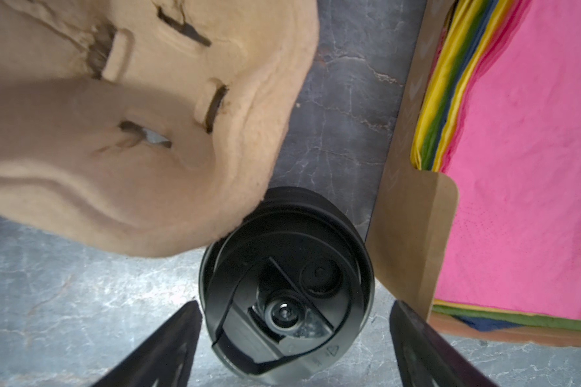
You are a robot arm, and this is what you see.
Q1. Does the overlapping pulp carrier seen at column 130, row 136 sit sideways between the black sip lid seen at column 285, row 271 and the image's left edge?
A1. yes

Q2. Put a dot at the midpoint of the black sip lid seen at column 285, row 271 and the overlapping pulp carrier seen at column 130, row 136: is the black sip lid seen at column 285, row 271 to the dot's left or right?
A2. right

Q3. If the items were numbered upward starting from the bottom of the picture, which of the overlapping pulp carrier seen at column 130, row 136 or the black sip lid seen at column 285, row 271 gets the larger number?
A3. the overlapping pulp carrier

